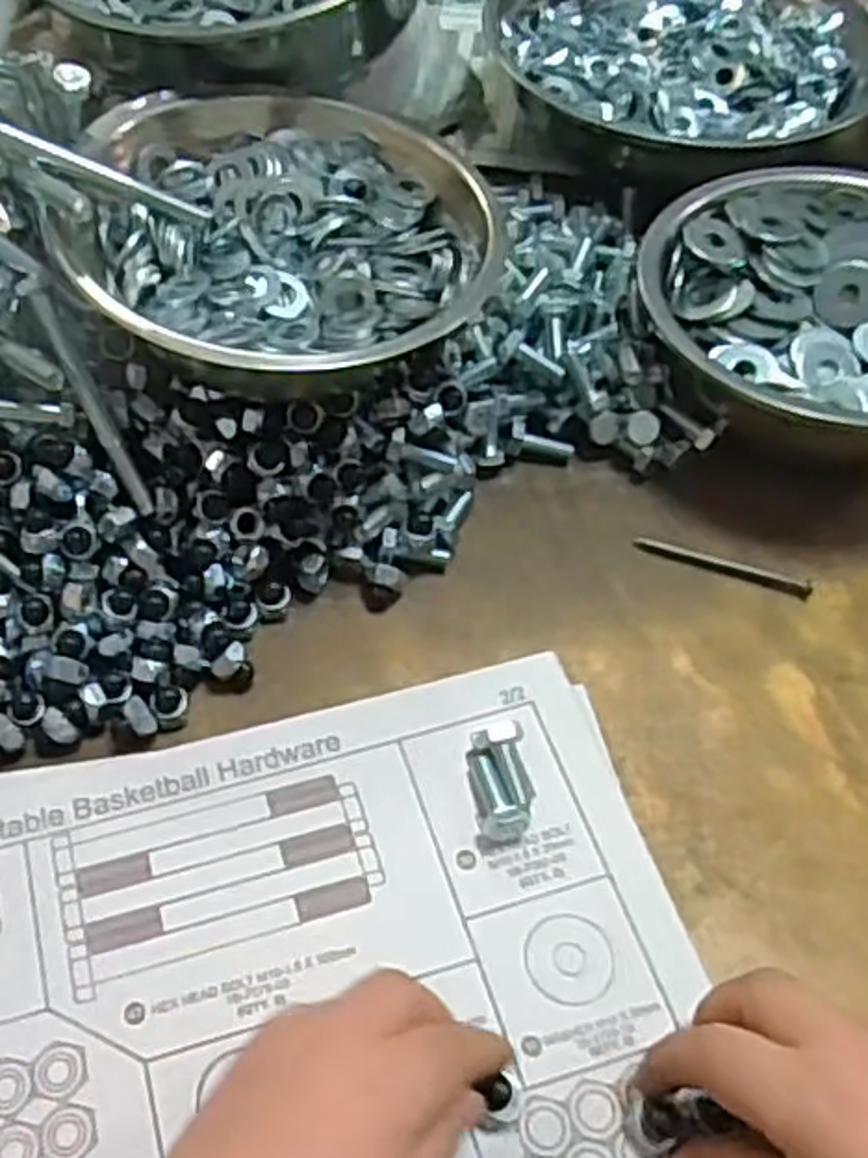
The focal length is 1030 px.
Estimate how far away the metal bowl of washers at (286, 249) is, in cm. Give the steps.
Endpoints: (44, 246), (508, 246)
Real size: about 20.4 cm
Apparent size = 508 - 44 = 464 px
Depth = focal length * real size / apparent size = 1030 * 20.4 / 464 = 45.3 cm
